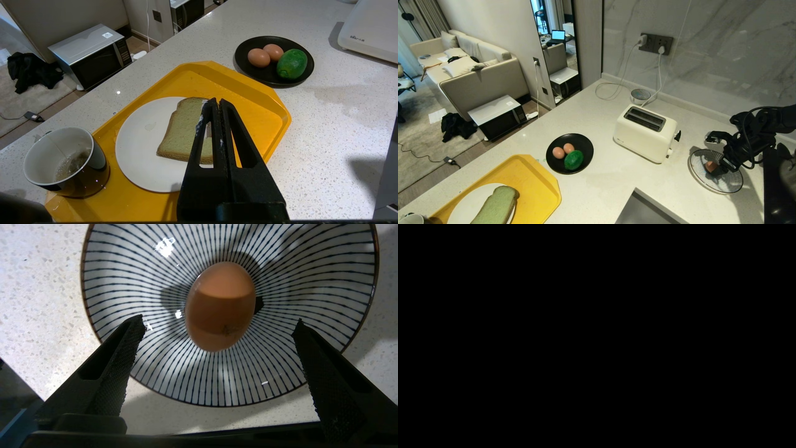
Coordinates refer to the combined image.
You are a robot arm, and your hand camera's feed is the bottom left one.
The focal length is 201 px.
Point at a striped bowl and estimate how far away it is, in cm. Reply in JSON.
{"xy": [124, 264], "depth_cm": 13.9}
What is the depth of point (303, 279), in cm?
13.9
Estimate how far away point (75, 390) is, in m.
0.072
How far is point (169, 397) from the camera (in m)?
0.180
